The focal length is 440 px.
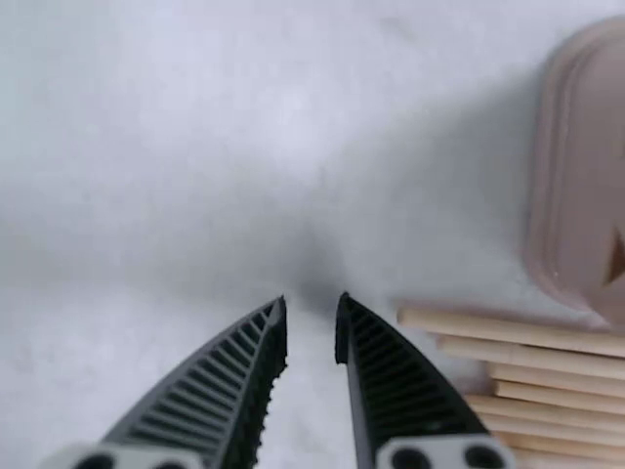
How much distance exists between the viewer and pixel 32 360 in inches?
5.57

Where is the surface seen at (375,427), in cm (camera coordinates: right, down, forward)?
(1.2, 3.5, 8.1)

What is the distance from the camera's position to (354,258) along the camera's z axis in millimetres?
129

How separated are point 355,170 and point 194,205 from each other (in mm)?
47

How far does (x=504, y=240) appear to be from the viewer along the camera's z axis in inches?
4.97

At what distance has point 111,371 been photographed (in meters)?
0.14

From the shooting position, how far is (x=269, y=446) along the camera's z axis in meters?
0.14

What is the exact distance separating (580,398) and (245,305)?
102 millimetres

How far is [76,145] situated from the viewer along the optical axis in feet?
0.41

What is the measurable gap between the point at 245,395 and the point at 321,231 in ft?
0.18

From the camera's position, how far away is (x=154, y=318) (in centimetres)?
13.6

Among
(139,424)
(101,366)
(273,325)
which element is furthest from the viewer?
(101,366)

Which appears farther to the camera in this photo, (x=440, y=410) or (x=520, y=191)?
(x=520, y=191)

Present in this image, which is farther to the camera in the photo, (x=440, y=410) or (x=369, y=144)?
(x=369, y=144)

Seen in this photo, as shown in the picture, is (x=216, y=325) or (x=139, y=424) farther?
(x=216, y=325)

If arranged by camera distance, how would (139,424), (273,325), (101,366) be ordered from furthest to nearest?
1. (101,366)
2. (273,325)
3. (139,424)

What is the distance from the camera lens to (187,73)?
119 millimetres

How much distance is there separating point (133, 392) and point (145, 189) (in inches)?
2.61

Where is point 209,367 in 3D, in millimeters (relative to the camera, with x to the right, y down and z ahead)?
(-22, 28, 95)

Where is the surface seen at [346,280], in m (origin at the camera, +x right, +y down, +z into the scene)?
(0.010, 0.013, 0.131)

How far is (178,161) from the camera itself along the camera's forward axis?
12.5 centimetres

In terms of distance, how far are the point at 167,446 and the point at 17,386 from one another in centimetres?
10.1

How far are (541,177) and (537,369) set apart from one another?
5.5 centimetres
